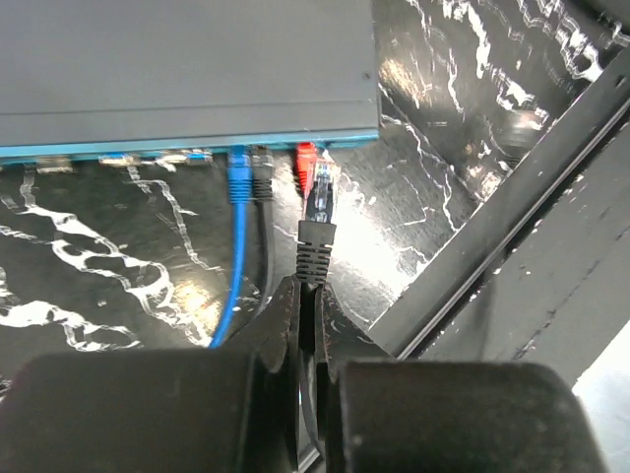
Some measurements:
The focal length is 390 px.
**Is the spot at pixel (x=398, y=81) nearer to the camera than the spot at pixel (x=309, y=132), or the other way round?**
the spot at pixel (x=309, y=132)

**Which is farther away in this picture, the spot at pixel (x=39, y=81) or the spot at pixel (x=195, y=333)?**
My answer is the spot at pixel (x=195, y=333).

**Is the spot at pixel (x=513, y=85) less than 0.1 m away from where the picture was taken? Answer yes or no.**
No

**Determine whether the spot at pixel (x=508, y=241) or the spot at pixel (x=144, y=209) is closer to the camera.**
I'd say the spot at pixel (x=144, y=209).

